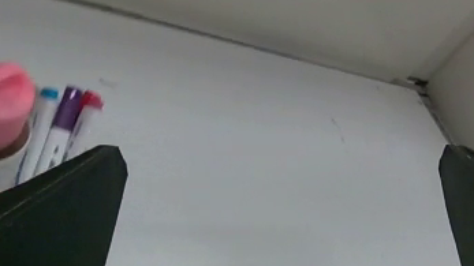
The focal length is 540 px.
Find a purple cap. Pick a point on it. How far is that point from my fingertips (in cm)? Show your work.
Where the fingertips would meet: at (280, 156), depth: about 14.9 cm
Purple cap: at (71, 102), depth: about 36.2 cm
Forward = object depth - fingertip depth = 36.2 - 14.9 = 21.3 cm
Right of the fingertips: about -15.0 cm
Down from the fingertips: about -1.3 cm
Total distance = sqrt(forward^2 + right^2 + down^2) = sqrt(21.3^2 + (-15.0)^2 + (-1.3)^2) = 26.1 cm
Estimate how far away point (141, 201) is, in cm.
47.9
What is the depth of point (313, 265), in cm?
54.4
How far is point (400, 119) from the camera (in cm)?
88.0
